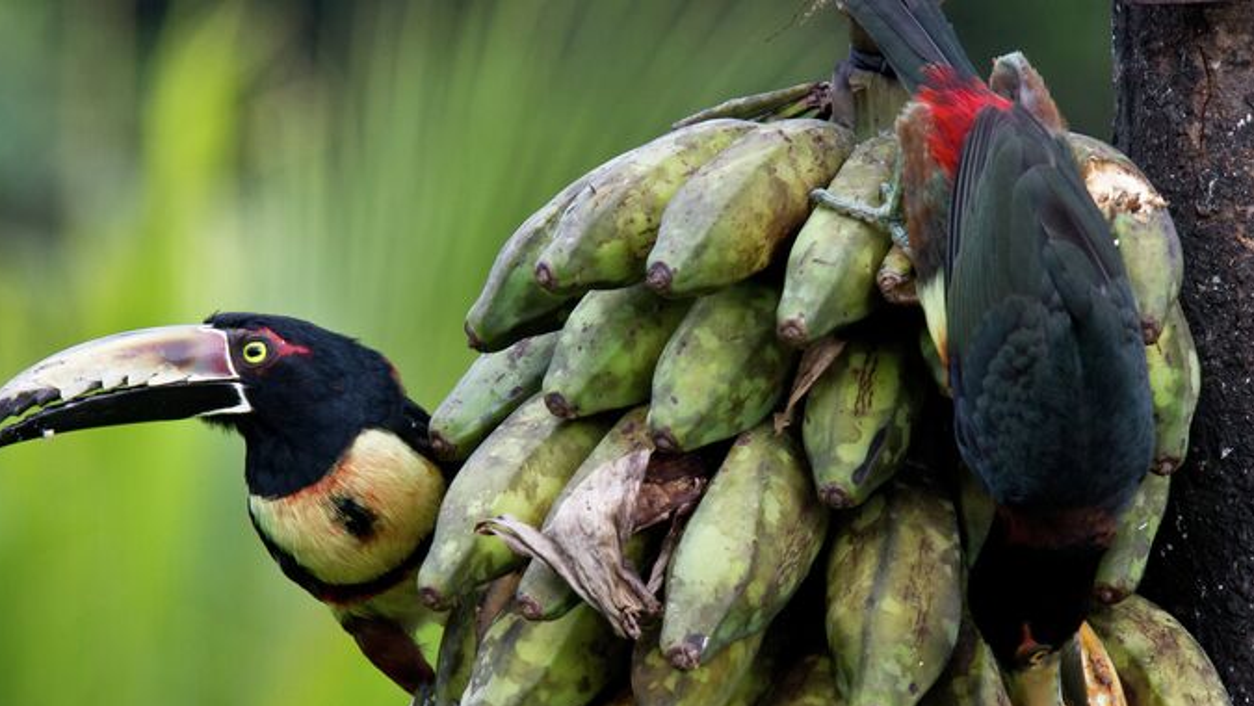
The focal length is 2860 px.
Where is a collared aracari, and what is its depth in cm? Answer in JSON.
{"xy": [296, 452], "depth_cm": 125.1}
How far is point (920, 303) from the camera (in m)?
0.917
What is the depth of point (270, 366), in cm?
122.1
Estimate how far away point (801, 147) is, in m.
0.941
